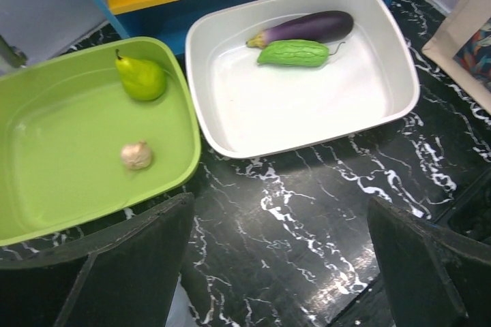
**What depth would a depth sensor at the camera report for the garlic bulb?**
47.6 cm

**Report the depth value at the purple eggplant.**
55.0 cm

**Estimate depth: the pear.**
49.4 cm

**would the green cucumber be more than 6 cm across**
nope

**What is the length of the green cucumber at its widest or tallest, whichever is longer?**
13.0 cm

